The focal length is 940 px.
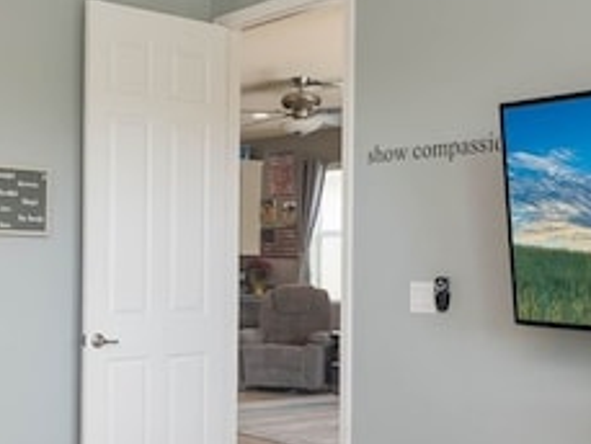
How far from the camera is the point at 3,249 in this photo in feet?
12.9

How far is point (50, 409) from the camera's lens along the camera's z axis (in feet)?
13.3

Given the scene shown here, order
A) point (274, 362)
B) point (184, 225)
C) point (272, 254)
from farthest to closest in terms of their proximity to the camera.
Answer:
point (272, 254) → point (274, 362) → point (184, 225)

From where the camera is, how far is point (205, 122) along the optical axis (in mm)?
4536

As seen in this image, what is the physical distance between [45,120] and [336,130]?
6.13 meters

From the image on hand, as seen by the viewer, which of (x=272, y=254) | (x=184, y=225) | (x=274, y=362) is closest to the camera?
(x=184, y=225)

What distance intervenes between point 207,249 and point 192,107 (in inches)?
27.0

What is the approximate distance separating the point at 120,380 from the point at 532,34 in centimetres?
221

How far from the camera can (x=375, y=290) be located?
392 cm

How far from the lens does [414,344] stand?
12.4 feet

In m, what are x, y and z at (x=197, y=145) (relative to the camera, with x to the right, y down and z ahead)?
(-0.48, -0.36, 4.51)

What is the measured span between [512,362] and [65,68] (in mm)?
2260

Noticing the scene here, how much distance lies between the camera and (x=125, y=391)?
4164 millimetres

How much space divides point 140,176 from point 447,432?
174cm

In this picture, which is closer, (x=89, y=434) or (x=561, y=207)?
(x=561, y=207)

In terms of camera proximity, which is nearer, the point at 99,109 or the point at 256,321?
the point at 99,109

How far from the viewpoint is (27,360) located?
13.1 feet

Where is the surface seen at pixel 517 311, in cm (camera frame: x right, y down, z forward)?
(71, 29, 321)

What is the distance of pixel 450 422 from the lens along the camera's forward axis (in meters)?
3.64

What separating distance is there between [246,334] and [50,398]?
4908 mm

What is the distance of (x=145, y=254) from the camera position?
14.0ft

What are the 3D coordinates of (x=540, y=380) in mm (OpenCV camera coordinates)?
(825, 549, 3381)

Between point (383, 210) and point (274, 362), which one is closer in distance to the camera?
point (383, 210)
